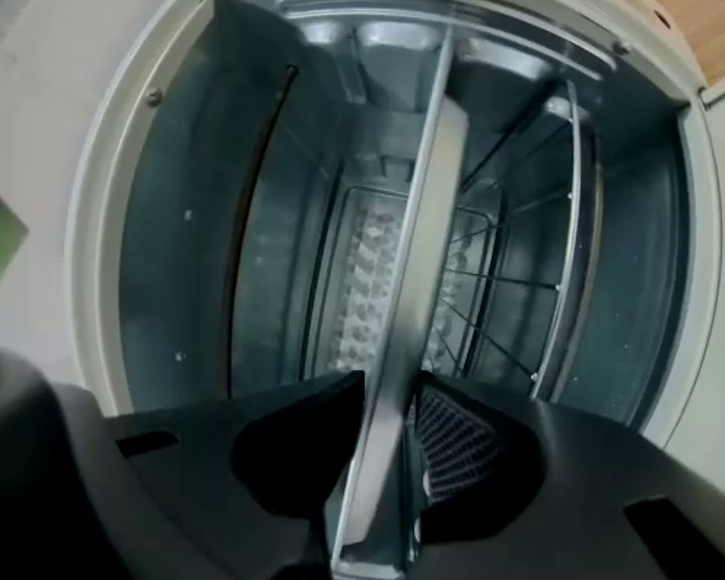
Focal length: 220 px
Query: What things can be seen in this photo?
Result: A metal-lined appliance interior, a flat metal-edged panel, wire bars, black gripper jaws
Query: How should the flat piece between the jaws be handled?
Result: Grip it firmly, keep it level and move it slowly
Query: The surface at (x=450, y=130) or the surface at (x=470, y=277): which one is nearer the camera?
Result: the surface at (x=450, y=130)
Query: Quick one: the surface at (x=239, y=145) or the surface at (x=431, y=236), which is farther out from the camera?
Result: the surface at (x=239, y=145)
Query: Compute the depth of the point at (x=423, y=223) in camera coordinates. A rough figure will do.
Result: 0.08 meters
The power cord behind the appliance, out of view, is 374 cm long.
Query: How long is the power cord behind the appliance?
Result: The power cord is 374 cm long.
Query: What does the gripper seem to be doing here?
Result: It seems to be moving a flat panel or rack into or out of an appliance.
